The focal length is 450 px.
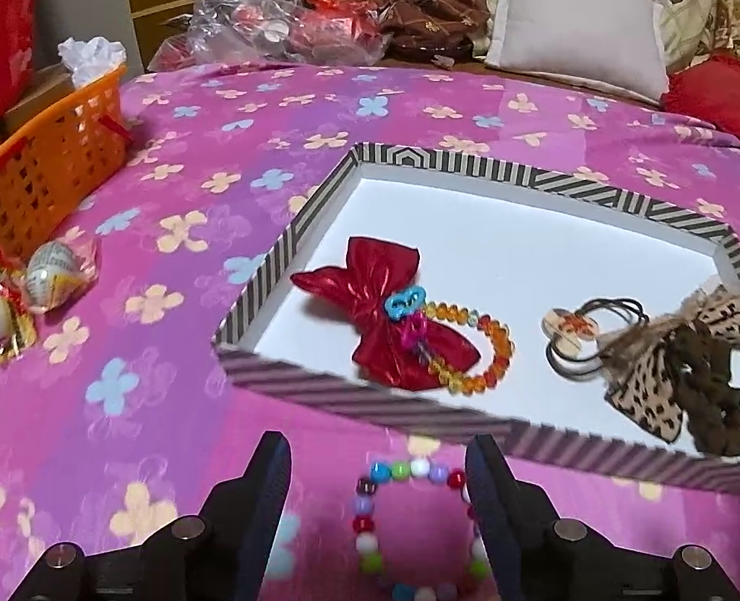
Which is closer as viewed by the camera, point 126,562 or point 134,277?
point 126,562

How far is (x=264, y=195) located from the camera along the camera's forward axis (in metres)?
0.36

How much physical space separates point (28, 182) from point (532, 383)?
0.44m

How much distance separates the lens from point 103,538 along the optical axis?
6.61 inches

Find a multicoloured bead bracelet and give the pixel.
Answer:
[418,536]

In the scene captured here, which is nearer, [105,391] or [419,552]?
[419,552]

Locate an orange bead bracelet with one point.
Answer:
[487, 359]

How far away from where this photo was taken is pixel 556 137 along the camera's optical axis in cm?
42.9

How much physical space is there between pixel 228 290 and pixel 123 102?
19.27 inches

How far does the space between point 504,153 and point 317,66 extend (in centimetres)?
44.8

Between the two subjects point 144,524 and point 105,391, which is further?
point 105,391

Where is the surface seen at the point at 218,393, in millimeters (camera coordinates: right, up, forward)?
(-83, -50, 230)

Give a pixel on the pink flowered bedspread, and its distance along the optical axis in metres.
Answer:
(209,207), 0.337 metres

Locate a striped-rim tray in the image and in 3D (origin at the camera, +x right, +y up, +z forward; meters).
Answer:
(310, 384), at (-0.028, -0.039, 0.202)

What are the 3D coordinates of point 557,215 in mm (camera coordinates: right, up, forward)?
(150, 71, 334)

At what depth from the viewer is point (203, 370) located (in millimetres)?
242

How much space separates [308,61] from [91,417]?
2.449ft

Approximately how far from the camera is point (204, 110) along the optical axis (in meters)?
0.54

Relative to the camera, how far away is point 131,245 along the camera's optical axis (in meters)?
0.32

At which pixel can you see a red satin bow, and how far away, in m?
(375, 310), 0.239 m

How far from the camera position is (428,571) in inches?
6.35

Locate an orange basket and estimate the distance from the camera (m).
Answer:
[21,178], 0.300 m

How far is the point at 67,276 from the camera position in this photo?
0.28m
